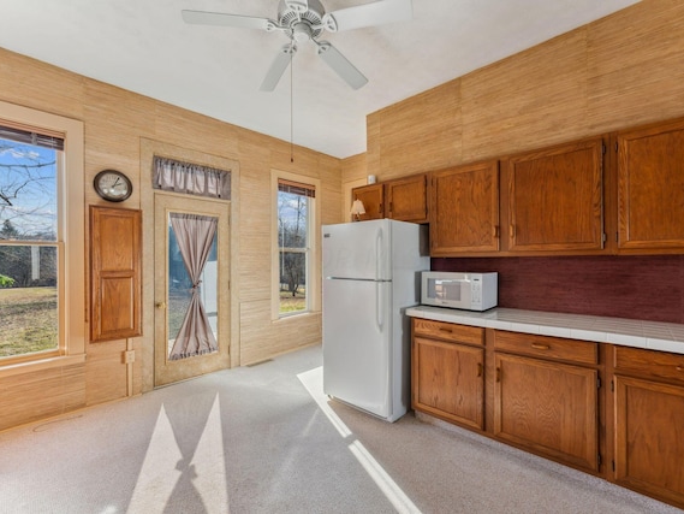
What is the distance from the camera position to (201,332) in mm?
3754

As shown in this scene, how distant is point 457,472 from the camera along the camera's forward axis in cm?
205

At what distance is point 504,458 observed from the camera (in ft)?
7.17

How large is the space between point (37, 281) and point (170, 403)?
1.54 m

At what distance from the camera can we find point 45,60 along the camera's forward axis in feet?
8.90

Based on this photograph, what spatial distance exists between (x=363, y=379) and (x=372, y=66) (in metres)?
2.69

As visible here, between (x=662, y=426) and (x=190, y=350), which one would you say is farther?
(x=190, y=350)

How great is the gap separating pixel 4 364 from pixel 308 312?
321 cm

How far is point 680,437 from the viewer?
1.61 m

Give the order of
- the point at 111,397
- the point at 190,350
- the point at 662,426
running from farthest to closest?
the point at 190,350
the point at 111,397
the point at 662,426

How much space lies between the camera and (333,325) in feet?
9.87

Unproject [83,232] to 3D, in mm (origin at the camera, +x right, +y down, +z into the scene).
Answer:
(-2294, -214, 2898)

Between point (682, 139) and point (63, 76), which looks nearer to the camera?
point (682, 139)

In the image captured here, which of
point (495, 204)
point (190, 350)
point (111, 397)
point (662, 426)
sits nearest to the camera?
point (662, 426)

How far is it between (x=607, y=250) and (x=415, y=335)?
1455 millimetres

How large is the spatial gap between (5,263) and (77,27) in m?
1.90

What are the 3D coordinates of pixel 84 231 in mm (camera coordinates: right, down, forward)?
(-2287, -225, 2901)

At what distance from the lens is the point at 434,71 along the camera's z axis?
2834 mm

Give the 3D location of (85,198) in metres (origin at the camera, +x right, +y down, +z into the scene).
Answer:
(-2.29, -0.53, 2.92)

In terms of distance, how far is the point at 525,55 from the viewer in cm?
255

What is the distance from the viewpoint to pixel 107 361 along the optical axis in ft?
10.00

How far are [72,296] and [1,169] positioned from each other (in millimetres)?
1149

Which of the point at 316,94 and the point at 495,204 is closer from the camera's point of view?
the point at 495,204
